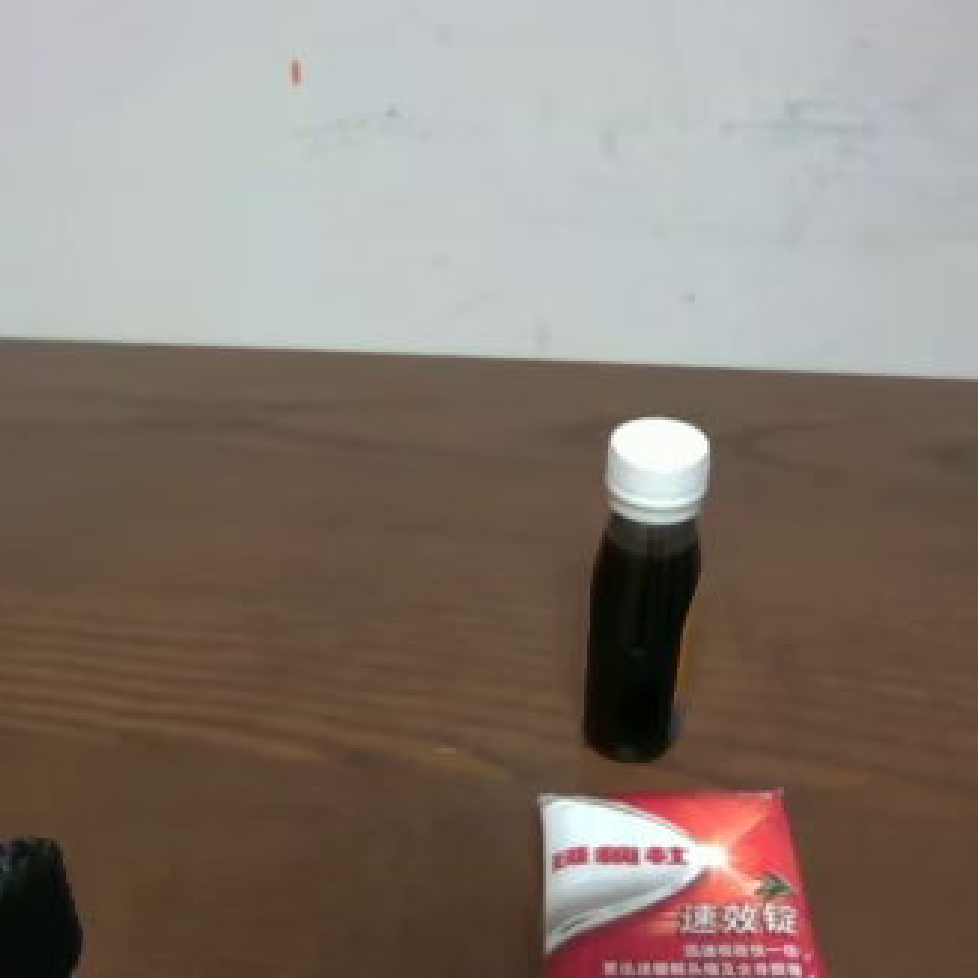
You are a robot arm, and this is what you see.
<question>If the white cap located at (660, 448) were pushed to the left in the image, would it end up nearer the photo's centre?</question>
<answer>yes</answer>
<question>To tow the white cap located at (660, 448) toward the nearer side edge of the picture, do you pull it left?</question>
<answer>no</answer>
